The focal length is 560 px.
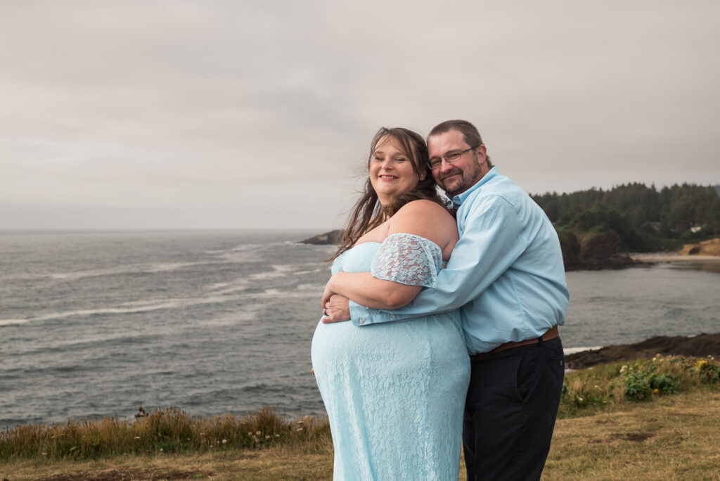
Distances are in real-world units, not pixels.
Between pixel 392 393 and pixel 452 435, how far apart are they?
0.40 meters

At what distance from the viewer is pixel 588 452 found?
6.37 meters

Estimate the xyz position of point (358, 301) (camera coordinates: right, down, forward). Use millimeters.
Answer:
(-9, 299, 2744)

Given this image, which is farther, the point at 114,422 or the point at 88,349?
the point at 88,349

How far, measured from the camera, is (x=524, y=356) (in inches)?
109

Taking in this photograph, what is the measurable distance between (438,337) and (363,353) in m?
0.38

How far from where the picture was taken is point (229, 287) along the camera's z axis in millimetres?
65750

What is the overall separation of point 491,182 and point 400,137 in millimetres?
601

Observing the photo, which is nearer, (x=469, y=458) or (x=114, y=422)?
(x=469, y=458)

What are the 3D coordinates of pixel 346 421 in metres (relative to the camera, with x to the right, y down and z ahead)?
(-0.07, 0.94, 2.90)

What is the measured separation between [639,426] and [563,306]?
18.0 ft

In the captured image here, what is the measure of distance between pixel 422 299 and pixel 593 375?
46.1 feet

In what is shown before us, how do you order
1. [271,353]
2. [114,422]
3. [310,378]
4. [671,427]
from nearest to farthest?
[671,427] < [114,422] < [310,378] < [271,353]

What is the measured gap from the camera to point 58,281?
76312 millimetres

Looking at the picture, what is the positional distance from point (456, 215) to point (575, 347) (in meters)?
31.6

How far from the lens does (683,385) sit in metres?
9.58

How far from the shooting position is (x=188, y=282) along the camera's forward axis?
71.8 metres

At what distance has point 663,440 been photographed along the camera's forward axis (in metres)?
6.58

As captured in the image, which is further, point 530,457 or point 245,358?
point 245,358

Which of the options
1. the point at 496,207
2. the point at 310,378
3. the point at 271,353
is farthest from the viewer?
the point at 271,353

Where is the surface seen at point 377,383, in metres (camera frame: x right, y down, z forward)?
(0.09, 0.70, 2.74)

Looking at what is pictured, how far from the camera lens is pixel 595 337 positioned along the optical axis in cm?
3594

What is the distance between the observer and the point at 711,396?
351 inches
